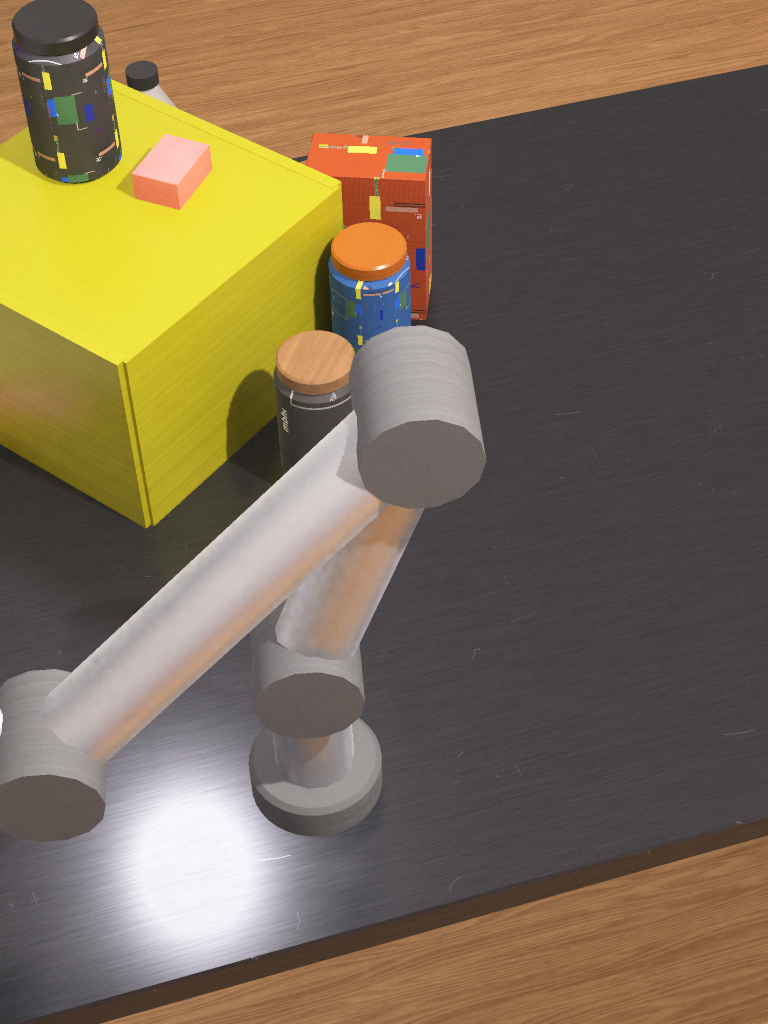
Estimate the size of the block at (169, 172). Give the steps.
Physical size ≈ 6.7 cm
Edges: (147, 201), (195, 141)
Size in pixels = sqrt((195 - 147)^2 + (201 - 141)^2) = 77 px
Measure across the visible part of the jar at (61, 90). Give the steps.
Physical size ≈ 7.3 cm
Edges: (22, 97), (111, 83)
Size in pixels = sqrt((111 - 22)^2 + (97 - 83)^2) = 90 px
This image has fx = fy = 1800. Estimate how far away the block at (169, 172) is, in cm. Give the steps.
Distance from the camera = focal length * physical size / size in pixels = 1800 * 6.7 / 77 = 156.6 cm
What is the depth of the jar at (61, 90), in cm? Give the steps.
Distance from the camera = focal length * physical size / size in pixels = 1800 * 7.3 / 90 = 146.0 cm
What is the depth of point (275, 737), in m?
1.270
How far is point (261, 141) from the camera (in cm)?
335.4
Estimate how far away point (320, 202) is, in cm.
150.2
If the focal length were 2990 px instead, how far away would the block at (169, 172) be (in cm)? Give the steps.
Distance from the camera = focal length * physical size / size in pixels = 2990 * 6.7 / 77 = 260.2 cm
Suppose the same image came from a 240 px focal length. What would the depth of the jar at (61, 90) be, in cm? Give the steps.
Distance from the camera = focal length * physical size / size in pixels = 240 * 7.3 / 90 = 19.5 cm
